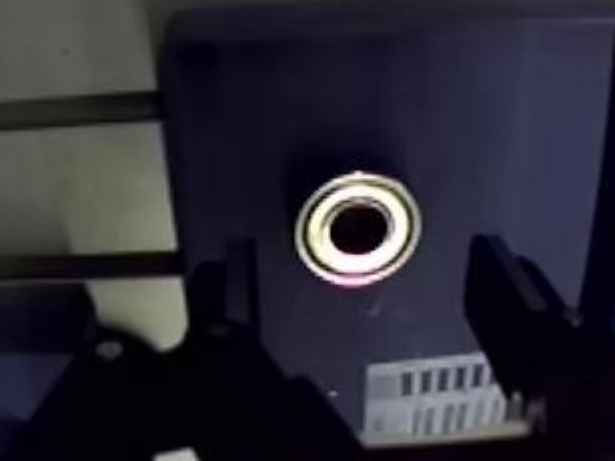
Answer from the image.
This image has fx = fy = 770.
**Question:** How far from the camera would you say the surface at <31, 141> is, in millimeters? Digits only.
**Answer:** 202

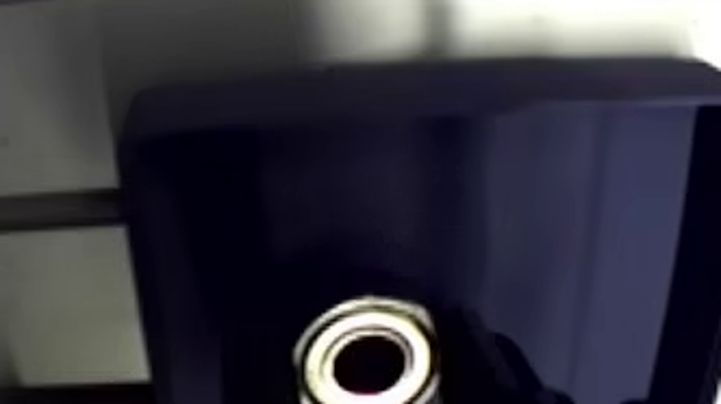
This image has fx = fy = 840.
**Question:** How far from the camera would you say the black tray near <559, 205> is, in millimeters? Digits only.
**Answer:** 179

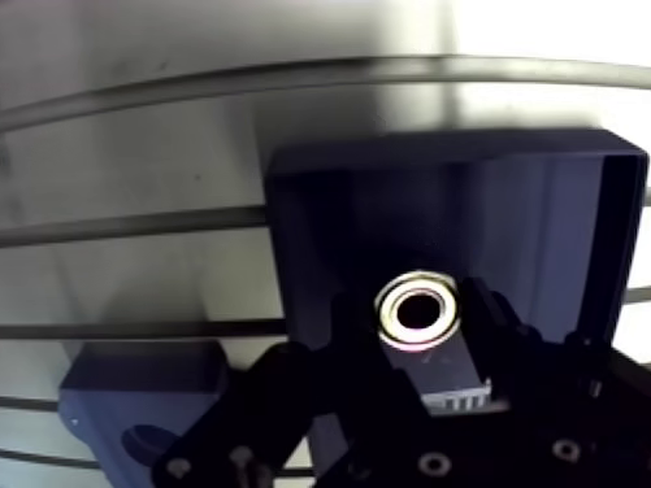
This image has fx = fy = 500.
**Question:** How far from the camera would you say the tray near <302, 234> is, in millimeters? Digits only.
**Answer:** 178

